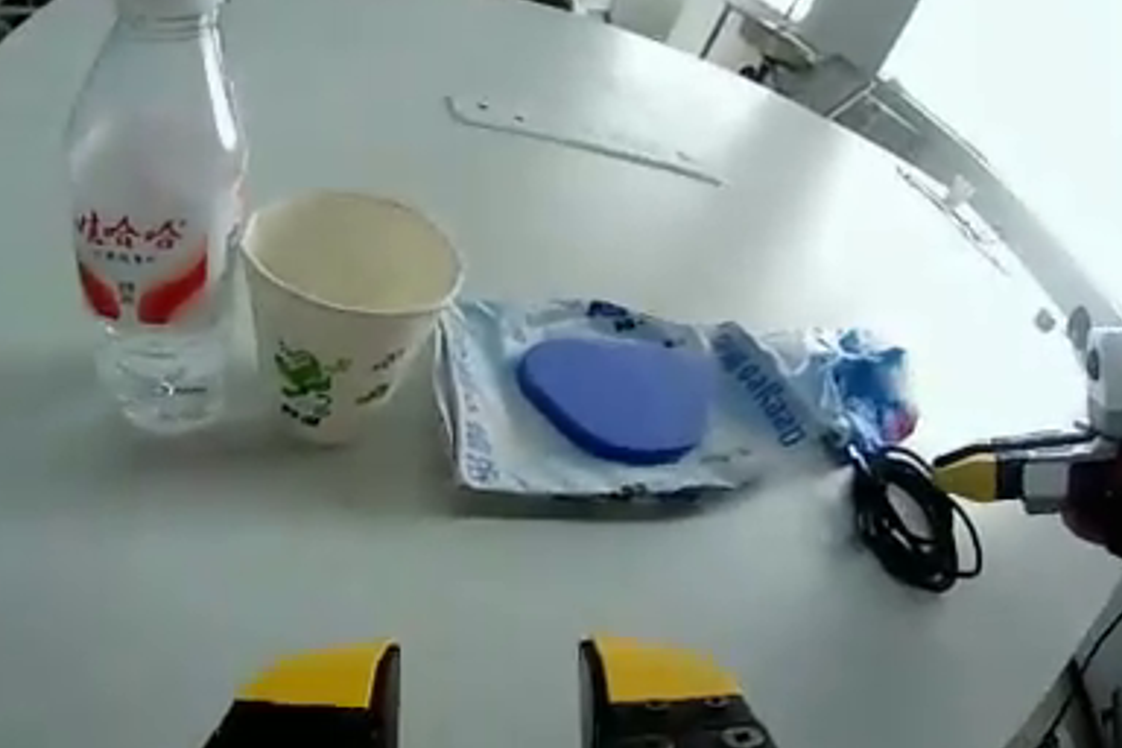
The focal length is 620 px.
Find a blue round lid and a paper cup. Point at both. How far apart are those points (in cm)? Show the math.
Blue round lid: pixel (626, 401), depth ≈ 29.0 cm
Paper cup: pixel (352, 276), depth ≈ 22.5 cm
Offset in the image plane ≈ 12.7 cm
Depth offset = 29.0 − 22.5 = 6.5 cm
Distance = √(offset in the image plane² + depth offset²) = √(12.7² + 6.5²) = 14.3 cm
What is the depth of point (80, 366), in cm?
21.7
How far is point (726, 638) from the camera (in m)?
0.231
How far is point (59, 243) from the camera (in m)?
0.255
